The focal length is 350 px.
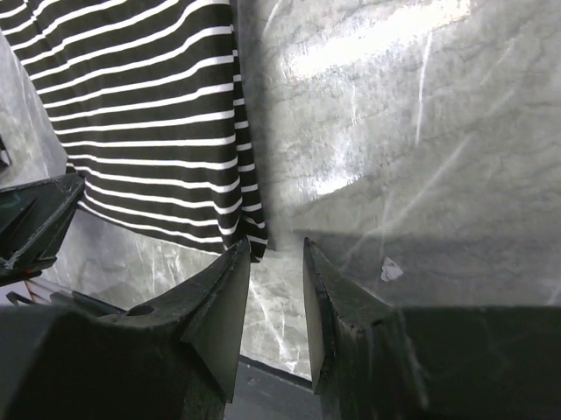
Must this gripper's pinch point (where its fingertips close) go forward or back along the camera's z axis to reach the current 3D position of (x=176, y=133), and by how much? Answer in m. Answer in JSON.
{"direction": "forward", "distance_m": 0.020}

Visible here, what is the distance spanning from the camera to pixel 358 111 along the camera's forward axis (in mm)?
117

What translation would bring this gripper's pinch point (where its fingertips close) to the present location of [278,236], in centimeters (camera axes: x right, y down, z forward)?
(0.1, -0.5, 1.4)

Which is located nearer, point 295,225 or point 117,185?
point 295,225

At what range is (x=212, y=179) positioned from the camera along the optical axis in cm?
15.5

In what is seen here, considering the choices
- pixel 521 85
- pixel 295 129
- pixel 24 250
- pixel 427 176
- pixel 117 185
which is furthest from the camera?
pixel 24 250

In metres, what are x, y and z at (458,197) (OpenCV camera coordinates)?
(0.053, -0.003, 0.106)

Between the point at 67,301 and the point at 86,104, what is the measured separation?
0.343m

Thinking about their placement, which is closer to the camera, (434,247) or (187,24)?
(434,247)

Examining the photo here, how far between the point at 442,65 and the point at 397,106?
0.017 metres

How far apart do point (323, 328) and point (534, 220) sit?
0.223 feet

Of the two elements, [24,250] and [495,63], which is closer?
[495,63]

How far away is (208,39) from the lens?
0.429 feet

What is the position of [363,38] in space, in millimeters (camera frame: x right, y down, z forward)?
(24, -54, 108)

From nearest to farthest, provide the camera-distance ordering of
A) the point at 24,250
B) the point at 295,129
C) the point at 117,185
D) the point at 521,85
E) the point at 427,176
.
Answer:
the point at 521,85
the point at 427,176
the point at 295,129
the point at 117,185
the point at 24,250

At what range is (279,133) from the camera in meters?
0.142

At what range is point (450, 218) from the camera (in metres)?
0.110

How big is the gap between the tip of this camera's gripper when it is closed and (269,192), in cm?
2.7

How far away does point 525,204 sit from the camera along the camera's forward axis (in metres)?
0.095

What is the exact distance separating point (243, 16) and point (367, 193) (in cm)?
8.4

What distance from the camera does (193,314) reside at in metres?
0.074

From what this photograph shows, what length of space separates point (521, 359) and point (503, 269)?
87 mm

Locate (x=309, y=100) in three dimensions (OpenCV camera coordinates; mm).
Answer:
(8, -40, 128)

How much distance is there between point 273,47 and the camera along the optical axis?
0.130 metres

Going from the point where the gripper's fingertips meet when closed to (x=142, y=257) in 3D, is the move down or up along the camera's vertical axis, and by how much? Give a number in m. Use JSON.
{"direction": "down", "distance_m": 0.021}

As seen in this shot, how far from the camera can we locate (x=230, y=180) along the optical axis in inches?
5.87
